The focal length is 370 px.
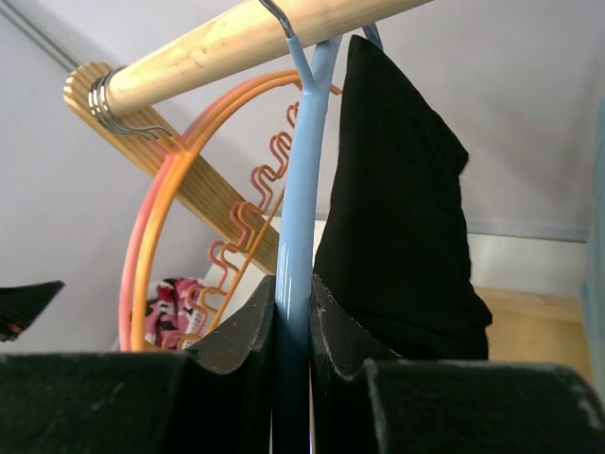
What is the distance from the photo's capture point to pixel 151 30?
0.64 m

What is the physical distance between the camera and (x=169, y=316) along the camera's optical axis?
82.4 centimetres

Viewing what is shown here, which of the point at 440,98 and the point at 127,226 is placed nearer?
the point at 440,98

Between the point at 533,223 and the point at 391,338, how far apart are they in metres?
0.57

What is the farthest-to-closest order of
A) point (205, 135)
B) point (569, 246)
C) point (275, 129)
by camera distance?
1. point (275, 129)
2. point (569, 246)
3. point (205, 135)

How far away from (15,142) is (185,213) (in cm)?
43.1

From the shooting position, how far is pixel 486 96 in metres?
0.47

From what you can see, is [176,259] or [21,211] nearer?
[21,211]

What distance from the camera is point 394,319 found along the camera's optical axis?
183 mm

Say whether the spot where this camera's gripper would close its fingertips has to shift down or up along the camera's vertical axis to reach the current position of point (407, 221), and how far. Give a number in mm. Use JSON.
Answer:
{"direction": "up", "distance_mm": 25}

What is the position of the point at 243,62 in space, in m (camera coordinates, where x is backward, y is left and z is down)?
(-0.191, 0.031, -0.087)

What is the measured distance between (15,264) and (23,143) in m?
0.26

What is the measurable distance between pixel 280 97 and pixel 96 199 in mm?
547

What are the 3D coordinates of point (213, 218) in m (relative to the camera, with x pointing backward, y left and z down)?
(-0.375, 0.090, -0.011)

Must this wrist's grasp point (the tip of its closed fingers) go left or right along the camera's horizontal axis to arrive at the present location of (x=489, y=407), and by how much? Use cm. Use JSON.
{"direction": "right", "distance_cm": 2.0}

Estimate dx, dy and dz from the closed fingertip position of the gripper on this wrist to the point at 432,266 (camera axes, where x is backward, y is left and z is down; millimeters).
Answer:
(-58, -77, 0)

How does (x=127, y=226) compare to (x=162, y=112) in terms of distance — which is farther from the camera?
(x=127, y=226)

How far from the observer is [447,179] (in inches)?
9.96

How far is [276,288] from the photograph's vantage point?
11.7cm

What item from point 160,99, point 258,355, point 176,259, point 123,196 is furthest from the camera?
point 176,259

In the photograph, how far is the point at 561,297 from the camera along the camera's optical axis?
0.51 metres

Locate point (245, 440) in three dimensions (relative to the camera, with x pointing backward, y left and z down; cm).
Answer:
(-6.2, 1.0, 3.6)

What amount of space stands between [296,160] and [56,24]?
877 millimetres

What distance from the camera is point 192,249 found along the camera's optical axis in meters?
1.11

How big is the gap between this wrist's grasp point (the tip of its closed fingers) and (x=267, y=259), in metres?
0.29

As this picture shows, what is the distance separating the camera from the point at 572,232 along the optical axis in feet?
1.93

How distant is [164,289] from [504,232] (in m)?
0.71
